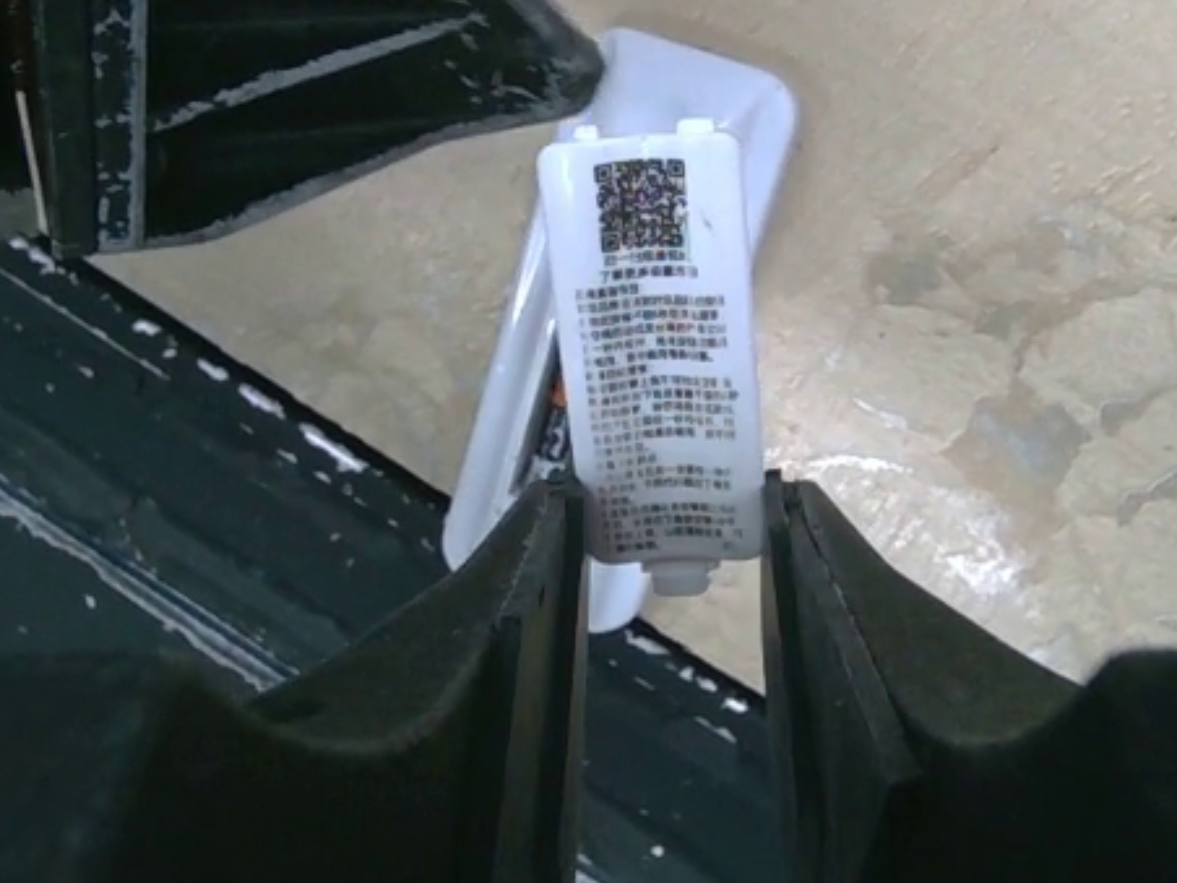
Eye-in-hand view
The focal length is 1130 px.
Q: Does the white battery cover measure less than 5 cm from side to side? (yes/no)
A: yes
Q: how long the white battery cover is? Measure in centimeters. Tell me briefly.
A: That's around 6 cm.
